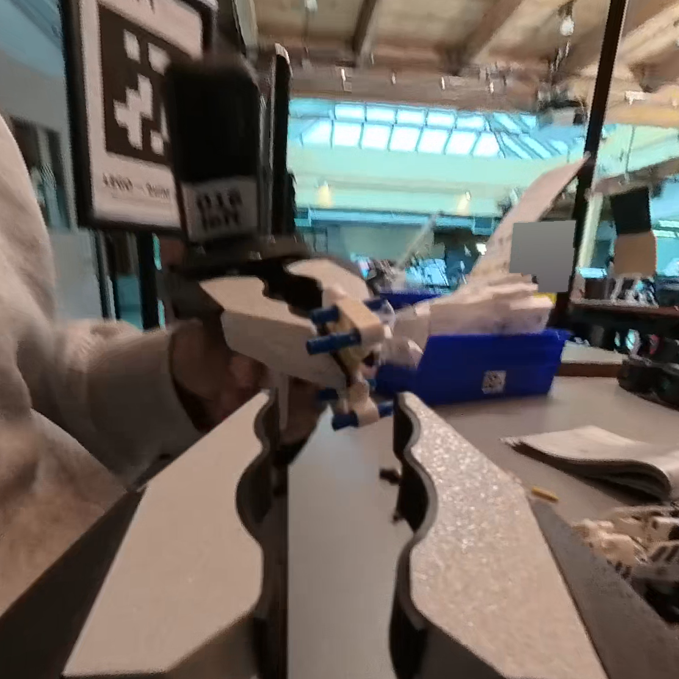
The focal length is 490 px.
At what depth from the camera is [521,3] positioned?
4.99 m

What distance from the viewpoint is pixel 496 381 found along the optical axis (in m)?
0.74

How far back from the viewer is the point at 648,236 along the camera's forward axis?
2796 mm

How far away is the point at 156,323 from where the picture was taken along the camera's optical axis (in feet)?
2.49

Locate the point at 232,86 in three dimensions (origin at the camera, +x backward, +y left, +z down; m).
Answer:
(-0.255, 0.050, -0.109)

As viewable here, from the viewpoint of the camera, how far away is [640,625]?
6.2cm

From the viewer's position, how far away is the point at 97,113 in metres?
0.65

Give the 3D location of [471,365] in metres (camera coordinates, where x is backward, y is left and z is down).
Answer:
(-0.711, -0.188, 0.050)

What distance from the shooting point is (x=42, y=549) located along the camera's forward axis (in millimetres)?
174

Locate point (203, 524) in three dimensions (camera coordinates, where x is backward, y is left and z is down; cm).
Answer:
(-8.1, 2.4, 3.3)

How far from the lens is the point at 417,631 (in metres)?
0.06

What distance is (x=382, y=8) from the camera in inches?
203.81
